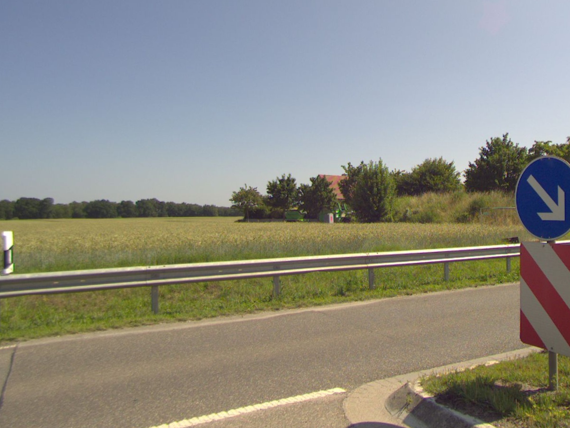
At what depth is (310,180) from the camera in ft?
243

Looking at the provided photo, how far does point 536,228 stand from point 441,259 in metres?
9.06

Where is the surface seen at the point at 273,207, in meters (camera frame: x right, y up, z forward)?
(-1.72, 0.98, 79.53)

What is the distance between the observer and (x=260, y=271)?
10099 mm

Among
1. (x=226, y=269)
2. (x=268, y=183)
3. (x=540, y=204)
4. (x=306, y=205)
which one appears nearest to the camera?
(x=540, y=204)

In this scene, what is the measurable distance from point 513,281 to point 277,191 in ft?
228

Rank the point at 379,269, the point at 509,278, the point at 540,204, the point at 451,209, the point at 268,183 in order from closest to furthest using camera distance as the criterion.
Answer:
the point at 540,204 → the point at 509,278 → the point at 379,269 → the point at 451,209 → the point at 268,183

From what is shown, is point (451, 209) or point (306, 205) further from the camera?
point (306, 205)

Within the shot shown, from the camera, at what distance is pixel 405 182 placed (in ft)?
198

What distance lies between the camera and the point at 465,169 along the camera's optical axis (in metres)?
54.0

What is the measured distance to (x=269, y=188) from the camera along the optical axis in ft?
257

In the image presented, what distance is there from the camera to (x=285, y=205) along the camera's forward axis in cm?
7784

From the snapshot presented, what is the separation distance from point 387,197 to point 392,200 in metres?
0.71

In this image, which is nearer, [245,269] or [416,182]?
[245,269]

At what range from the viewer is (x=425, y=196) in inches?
1958

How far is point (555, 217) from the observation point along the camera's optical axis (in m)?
3.06

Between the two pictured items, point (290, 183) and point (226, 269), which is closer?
point (226, 269)

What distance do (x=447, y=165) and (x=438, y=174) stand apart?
1832 millimetres

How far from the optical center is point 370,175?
171 feet

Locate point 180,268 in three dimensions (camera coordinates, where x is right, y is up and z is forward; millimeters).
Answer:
(-2178, -1109, 10345)

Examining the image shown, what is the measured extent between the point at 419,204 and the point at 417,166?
14.5 meters

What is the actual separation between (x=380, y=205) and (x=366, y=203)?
174cm

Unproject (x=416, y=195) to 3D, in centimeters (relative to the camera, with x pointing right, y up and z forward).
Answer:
(1732, 224, 5968)
